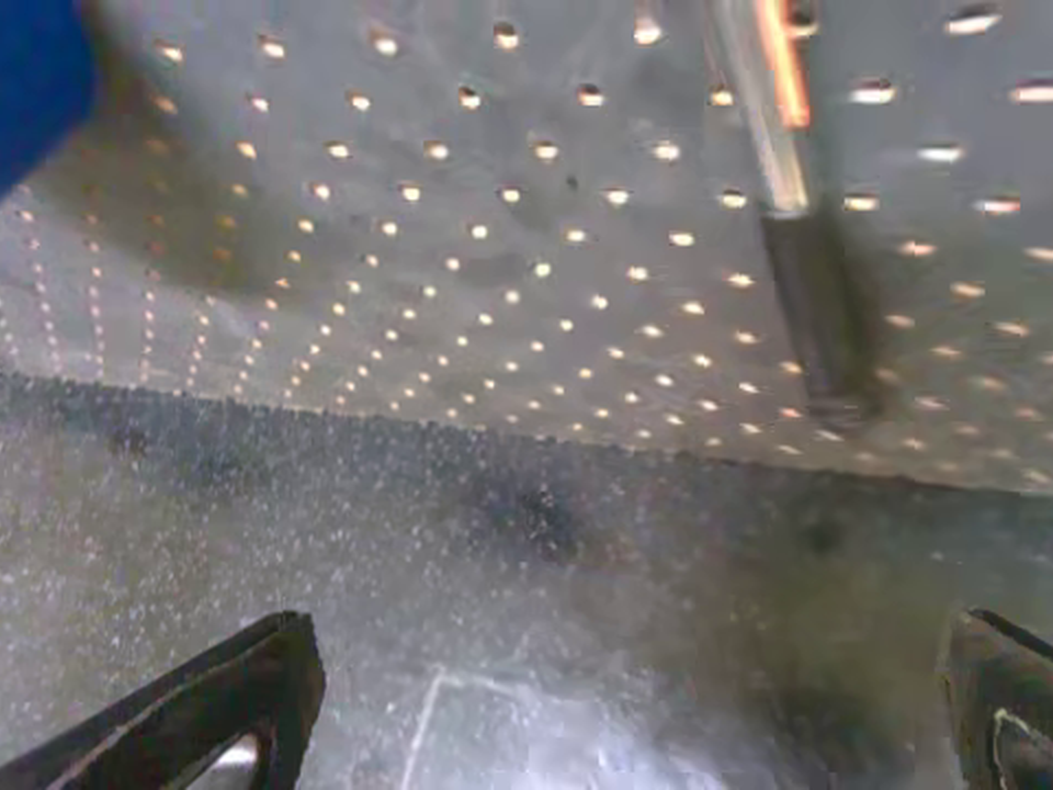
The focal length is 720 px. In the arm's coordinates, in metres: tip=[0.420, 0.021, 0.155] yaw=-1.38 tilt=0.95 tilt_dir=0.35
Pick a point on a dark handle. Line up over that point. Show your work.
Dark handle: pixel (797, 242)
Where the gripper would land: (731, 688)
Error right in the picture ~ 0.028 m
Error up in the picture ~ 0.083 m
Picture right, in the arm's axes = (cos(yaw), sin(yaw)) = (cos(-1.38), sin(-1.38)) = (0.190, -0.982)
Picture up, in the arm's axes = (-sin(yaw), cos(yaw)) = (0.982, 0.190)
Move = error right * picture right + error up * picture up = 0.028 * (0.190, -0.982) + 0.083 * (0.982, 0.190) = (0.087, -0.012) m
Goal = tip + move = (0.420, 0.021) + (0.087, -0.012) = (0.507, 0.009) m
Distance to move = sqrt(0.087**2 + (-0.012)**2) = 0.088 m
Lined up before moving (within 0.02 m)? 0.088 >= 0.02, so no
